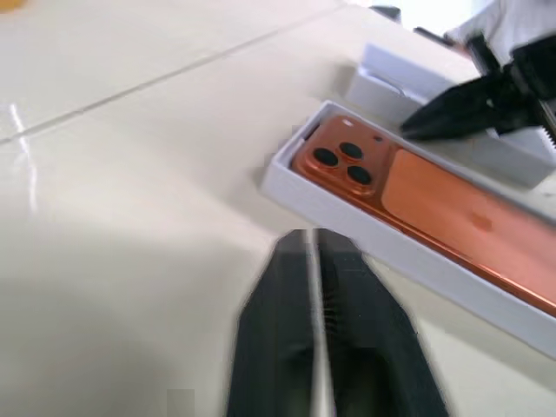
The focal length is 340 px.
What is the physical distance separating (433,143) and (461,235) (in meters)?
0.13

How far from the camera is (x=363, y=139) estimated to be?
8.11 inches

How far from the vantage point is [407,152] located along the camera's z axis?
219mm

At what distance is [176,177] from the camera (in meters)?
0.16

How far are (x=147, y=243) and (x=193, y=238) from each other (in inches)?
0.71

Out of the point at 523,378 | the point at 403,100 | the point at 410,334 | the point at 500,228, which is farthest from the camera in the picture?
the point at 403,100

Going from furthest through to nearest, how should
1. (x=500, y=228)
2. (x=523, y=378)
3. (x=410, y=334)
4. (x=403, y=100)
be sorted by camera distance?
(x=403, y=100) → (x=500, y=228) → (x=523, y=378) → (x=410, y=334)

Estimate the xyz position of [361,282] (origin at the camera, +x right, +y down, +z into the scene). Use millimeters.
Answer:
(17, 15, 70)

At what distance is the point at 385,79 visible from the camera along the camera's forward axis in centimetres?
31.5

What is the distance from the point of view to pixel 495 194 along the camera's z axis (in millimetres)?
221

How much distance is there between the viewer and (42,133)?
0.514 feet

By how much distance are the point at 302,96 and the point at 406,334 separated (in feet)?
0.77

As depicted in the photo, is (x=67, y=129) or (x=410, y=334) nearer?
(x=410, y=334)

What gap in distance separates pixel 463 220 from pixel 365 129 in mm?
80

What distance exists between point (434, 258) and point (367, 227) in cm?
3.4

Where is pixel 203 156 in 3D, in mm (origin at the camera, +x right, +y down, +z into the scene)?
(-40, -28, 181)

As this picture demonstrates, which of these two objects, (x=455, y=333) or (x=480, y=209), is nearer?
(x=455, y=333)

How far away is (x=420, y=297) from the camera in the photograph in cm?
16.2

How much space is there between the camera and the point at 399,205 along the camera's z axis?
0.17 metres

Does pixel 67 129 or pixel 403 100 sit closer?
pixel 67 129

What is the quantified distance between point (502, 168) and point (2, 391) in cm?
34.2

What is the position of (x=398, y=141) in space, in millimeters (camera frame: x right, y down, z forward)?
(78, -46, 224)

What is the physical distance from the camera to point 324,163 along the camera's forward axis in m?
0.17
